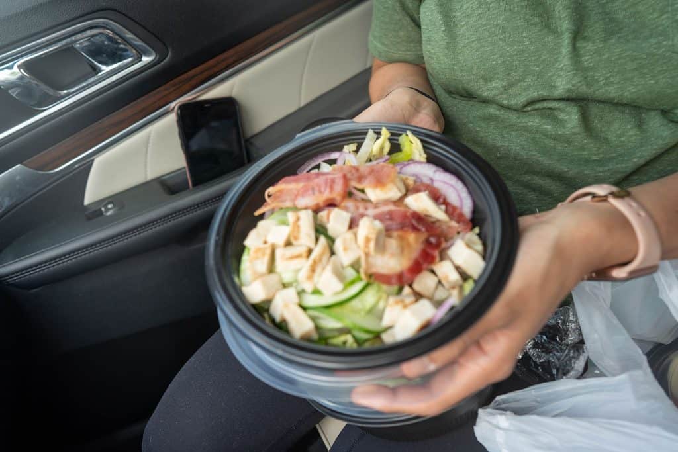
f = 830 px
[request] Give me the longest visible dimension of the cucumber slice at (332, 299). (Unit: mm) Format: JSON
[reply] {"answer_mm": 45}
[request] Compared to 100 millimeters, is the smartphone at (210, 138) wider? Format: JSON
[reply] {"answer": false}
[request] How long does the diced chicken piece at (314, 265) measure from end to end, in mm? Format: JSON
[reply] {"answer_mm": 36}
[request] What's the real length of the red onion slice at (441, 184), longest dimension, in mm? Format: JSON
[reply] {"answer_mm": 61}
